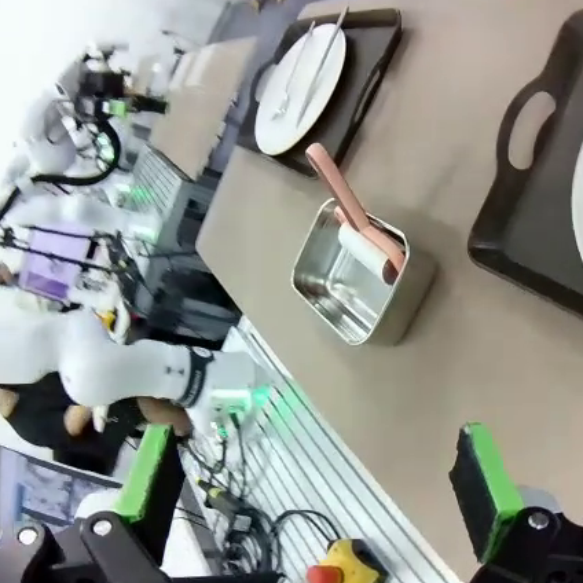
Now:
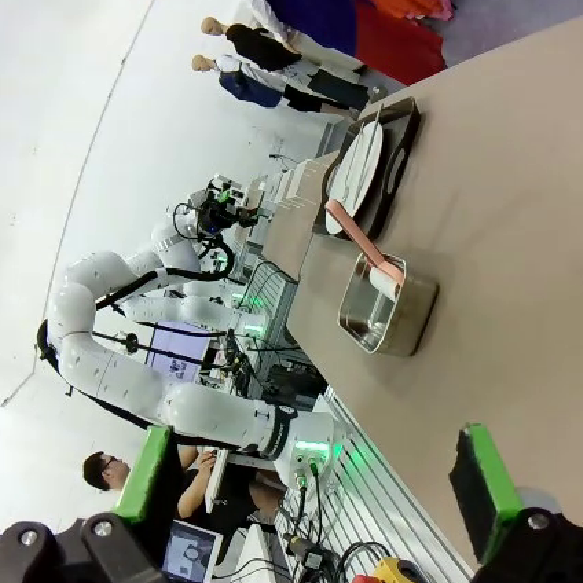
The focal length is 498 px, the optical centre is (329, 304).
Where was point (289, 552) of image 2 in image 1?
[207, 504]
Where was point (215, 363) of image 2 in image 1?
[97, 263]
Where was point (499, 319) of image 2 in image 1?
[533, 336]
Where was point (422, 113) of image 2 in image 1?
[405, 29]
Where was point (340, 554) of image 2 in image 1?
[271, 516]
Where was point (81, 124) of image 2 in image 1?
out of view
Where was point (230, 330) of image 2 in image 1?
[117, 233]
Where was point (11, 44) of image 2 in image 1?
out of view
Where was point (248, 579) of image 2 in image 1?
hidden
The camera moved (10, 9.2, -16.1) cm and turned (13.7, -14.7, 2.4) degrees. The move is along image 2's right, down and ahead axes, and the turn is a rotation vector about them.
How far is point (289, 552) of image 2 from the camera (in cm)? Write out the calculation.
Same point in image 1: (207, 504)
Lens distortion: too large to triangulate
Depth: about 107.9 cm
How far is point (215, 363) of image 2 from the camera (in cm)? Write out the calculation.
Same point in image 1: (97, 263)
Lens distortion: too large to triangulate
Depth: about 282.1 cm
